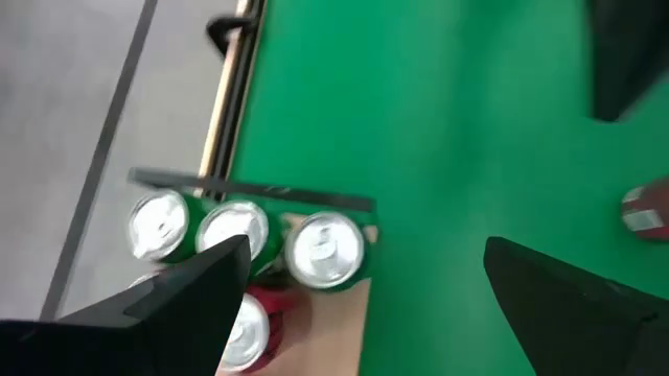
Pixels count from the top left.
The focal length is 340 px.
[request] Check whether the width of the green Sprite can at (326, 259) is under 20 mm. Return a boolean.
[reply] False
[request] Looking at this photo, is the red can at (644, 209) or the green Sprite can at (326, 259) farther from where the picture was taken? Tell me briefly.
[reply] The red can is farther.
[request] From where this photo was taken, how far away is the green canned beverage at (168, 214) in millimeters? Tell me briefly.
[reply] It's 268 mm away.
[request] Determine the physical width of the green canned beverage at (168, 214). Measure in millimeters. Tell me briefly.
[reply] Best guess: 56 mm.
